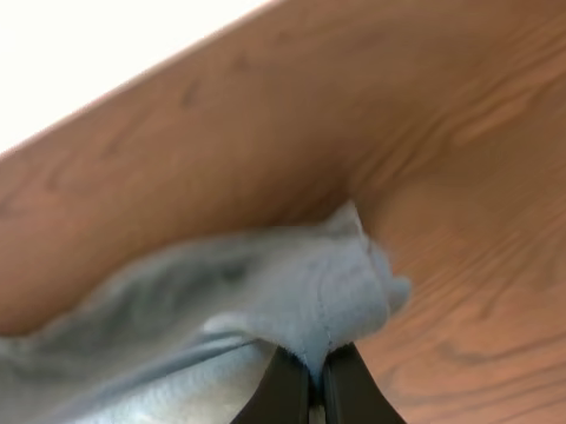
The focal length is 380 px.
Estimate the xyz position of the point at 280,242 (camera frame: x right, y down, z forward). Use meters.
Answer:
(-0.002, 0.036, 0.456)

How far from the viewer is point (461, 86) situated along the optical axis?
450 mm

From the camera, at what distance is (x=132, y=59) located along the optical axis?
0.56 m

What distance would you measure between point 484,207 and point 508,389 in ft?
0.60

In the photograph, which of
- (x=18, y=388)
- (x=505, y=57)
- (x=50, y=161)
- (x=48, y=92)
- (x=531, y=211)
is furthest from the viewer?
(x=50, y=161)

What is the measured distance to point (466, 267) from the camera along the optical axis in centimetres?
38.8

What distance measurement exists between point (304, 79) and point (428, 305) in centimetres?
33.2

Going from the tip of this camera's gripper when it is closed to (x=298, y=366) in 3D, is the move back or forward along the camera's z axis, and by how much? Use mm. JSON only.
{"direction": "back", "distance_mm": 24}

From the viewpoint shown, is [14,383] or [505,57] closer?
[505,57]

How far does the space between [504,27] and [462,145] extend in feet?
0.57

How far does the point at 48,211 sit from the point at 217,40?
35.3 centimetres

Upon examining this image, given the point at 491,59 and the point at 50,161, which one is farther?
the point at 50,161

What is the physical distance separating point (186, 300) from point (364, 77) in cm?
36.2

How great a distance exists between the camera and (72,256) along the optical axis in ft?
1.78

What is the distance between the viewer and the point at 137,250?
0.51 metres

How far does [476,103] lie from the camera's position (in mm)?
438

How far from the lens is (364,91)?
48.8 centimetres

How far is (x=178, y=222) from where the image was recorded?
20.04 inches

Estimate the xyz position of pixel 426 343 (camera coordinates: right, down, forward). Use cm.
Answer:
(14.6, 13.4, 37.8)

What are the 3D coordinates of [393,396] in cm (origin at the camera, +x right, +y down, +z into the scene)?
(11.0, 18.4, 37.3)

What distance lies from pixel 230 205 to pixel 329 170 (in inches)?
5.25

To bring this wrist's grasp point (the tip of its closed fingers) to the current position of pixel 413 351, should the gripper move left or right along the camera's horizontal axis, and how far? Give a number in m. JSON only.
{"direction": "right", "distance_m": 0.125}

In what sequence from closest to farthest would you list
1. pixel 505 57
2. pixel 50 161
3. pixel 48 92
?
pixel 505 57
pixel 48 92
pixel 50 161

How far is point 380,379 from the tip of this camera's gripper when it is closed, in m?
0.33

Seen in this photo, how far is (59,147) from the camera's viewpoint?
614 mm

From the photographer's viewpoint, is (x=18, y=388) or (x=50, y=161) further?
(x=50, y=161)

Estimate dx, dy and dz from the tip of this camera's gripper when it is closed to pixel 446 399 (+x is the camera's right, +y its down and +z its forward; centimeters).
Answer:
(15.1, 14.8, 26.3)
